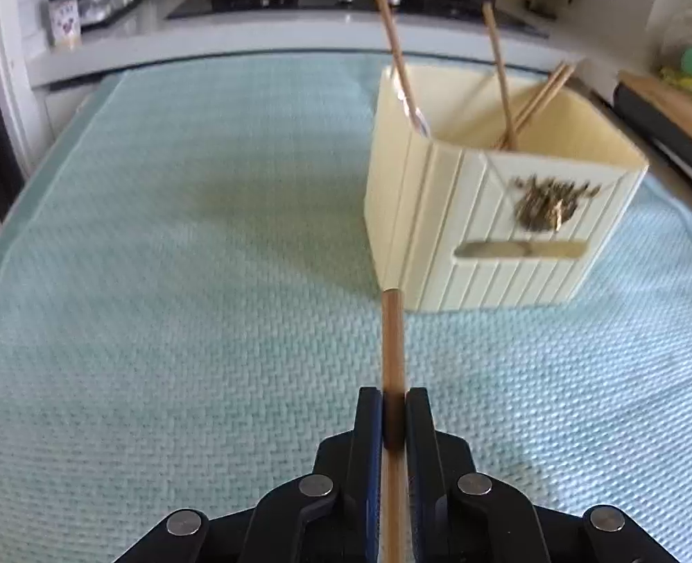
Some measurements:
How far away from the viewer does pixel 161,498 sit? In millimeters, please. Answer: 190
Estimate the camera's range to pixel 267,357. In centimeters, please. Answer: 25.5
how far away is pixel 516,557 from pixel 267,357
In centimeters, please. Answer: 21.3
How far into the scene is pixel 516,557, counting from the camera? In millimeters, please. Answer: 55
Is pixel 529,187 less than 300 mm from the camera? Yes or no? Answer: Yes.
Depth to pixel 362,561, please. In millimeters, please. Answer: 65
